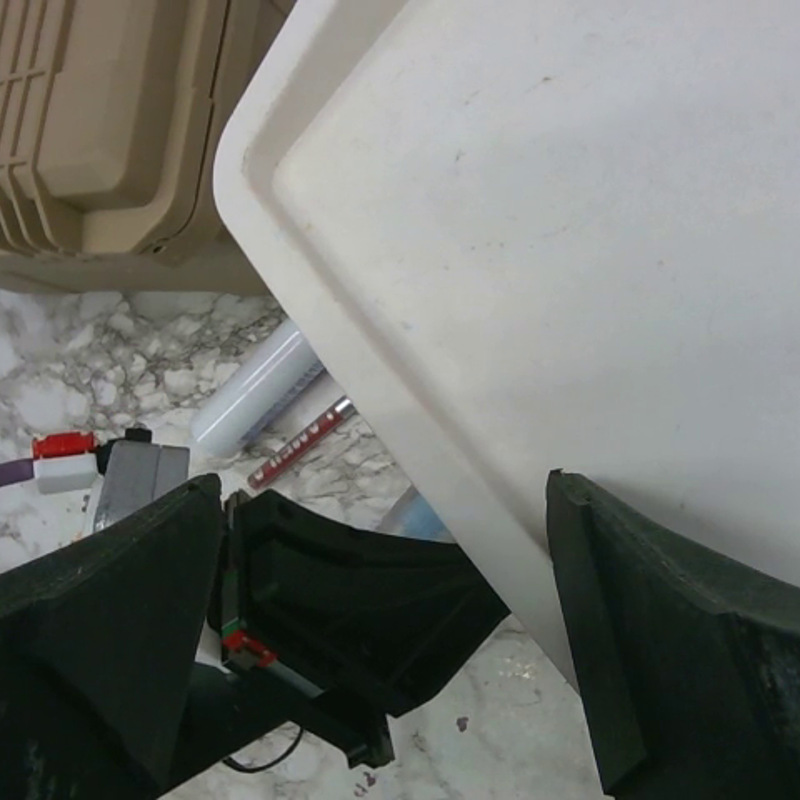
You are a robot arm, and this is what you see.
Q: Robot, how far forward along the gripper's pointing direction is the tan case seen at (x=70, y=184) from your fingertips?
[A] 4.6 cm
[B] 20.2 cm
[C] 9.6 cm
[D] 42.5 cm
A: [B]
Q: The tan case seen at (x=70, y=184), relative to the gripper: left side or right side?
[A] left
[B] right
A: [A]
